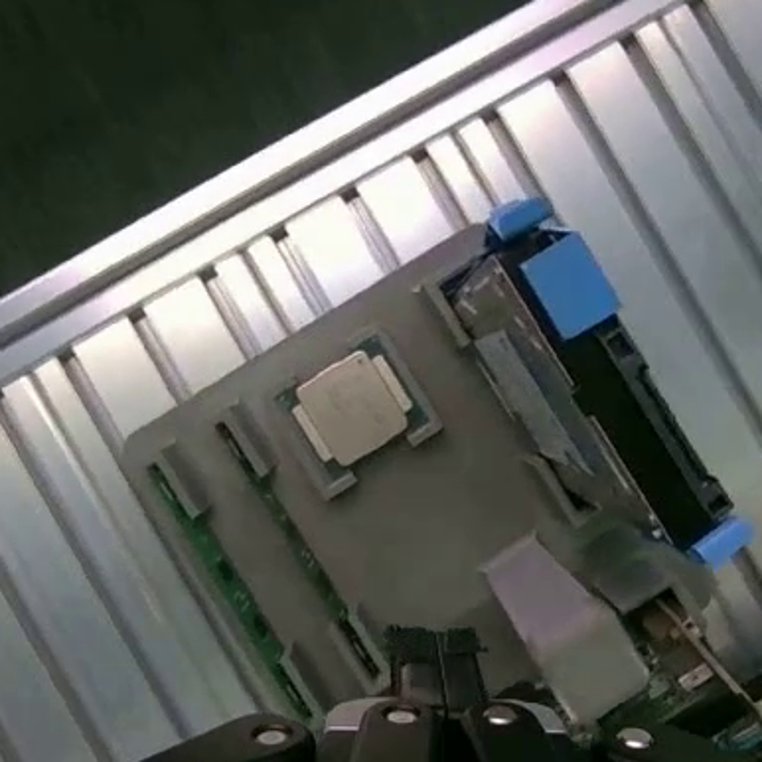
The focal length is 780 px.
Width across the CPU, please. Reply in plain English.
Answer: The CPU has a width of 1.5 in.
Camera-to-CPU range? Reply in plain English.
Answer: Measured from the camera, the CPU is 14.1 in away.
